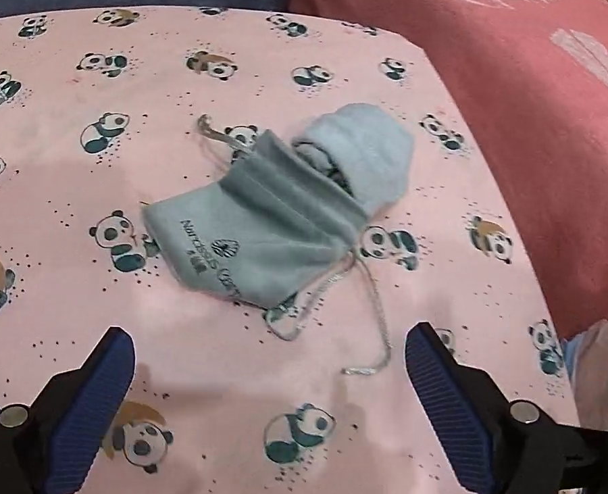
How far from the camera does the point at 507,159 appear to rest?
384 millimetres

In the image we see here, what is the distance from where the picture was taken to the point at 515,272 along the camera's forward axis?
0.785 ft

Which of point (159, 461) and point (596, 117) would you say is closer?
point (159, 461)

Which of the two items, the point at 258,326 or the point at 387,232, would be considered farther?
the point at 387,232

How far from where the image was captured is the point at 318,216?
0.197 m

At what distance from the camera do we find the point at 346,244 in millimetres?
199

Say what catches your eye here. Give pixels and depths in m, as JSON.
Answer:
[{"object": "grey drawstring pouch", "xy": [255, 240], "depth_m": 0.192}, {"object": "pink blanket", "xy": [532, 46], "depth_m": 0.326}, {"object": "pale blue cloth", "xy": [362, 162], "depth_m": 0.202}]

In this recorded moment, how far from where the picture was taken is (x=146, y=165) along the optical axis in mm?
208

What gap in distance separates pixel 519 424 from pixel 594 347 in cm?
27.8

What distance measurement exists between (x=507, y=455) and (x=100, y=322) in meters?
0.162

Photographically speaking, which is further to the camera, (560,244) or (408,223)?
(560,244)

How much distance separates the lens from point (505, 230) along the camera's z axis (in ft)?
0.834

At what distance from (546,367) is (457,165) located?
0.147 metres

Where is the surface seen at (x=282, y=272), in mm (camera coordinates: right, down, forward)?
(-10, 12, 189)

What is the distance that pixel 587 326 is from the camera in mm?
364

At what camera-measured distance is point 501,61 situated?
33.8 cm

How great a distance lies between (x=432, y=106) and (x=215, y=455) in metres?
0.277

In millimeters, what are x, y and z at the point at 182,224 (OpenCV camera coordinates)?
(-57, -10, 189)
